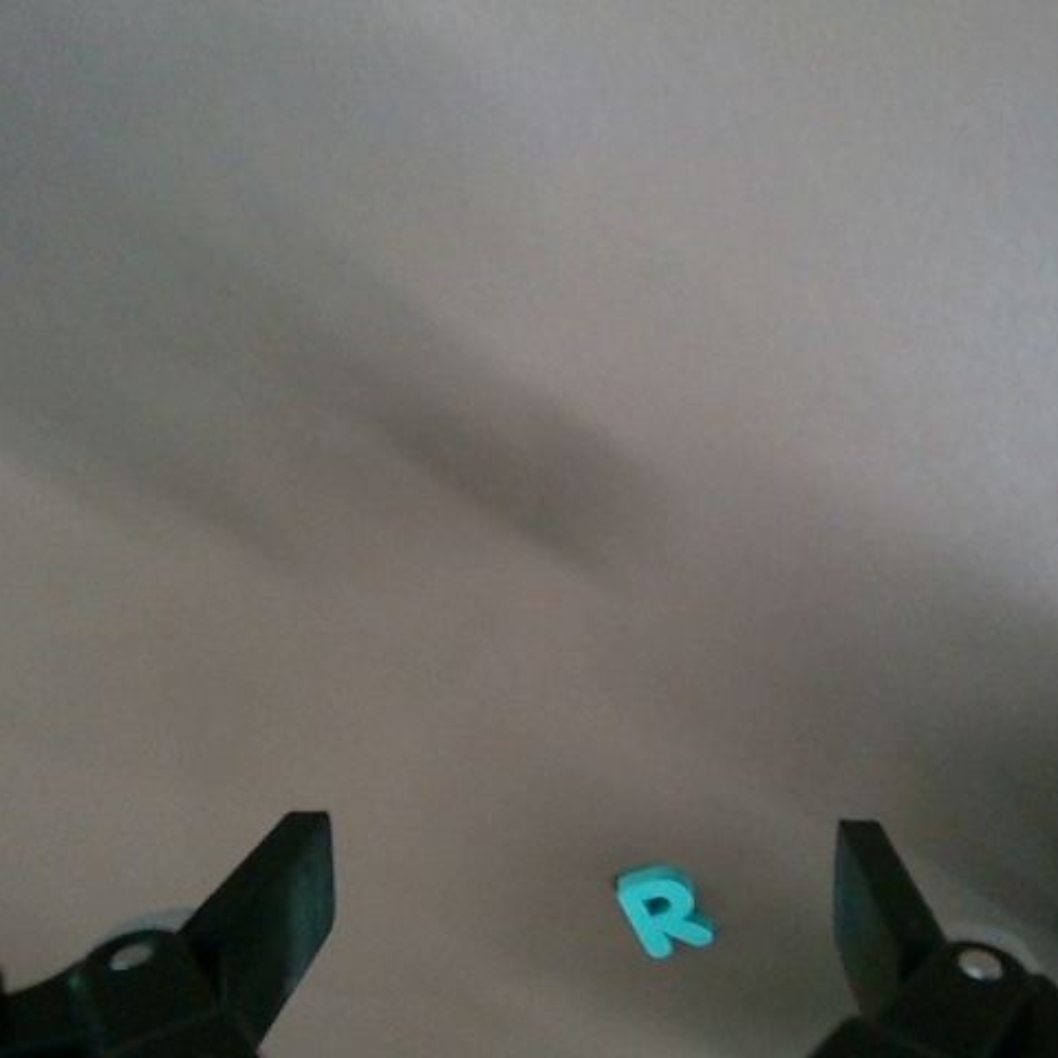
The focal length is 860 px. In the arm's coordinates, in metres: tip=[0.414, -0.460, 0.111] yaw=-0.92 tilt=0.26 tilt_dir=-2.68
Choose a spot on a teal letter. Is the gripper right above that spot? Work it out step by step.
Teal letter: at (655, 893)
Going straight down, the gripper lands at: (623, 612)
Error right in the image ≈ 0.009 m
Error up in the image ≈ -0.105 m
Image right, in the arm's axes = (cos(yaw), sin(yaw)) = (cos(-0.92), sin(-0.92)) = (0.606, -0.796)
Image up, in the arm's axes = (-sin(yaw), cos(yaw)) = (0.796, 0.606)
Move = error right × image right + error up × image up = 0.009 × (0.606, -0.796) + (-0.105) × (0.796, 0.606) = (-0.078, -0.071) m
New position = tip + move = (0.414, -0.460) + (-0.078, -0.071) = (0.336, -0.531) m
Distance to move = √((-0.078)² + (-0.071)²) = 0.105 m
Lined up (within 0.02 m)? 0.105 ≥ 0.02, so no
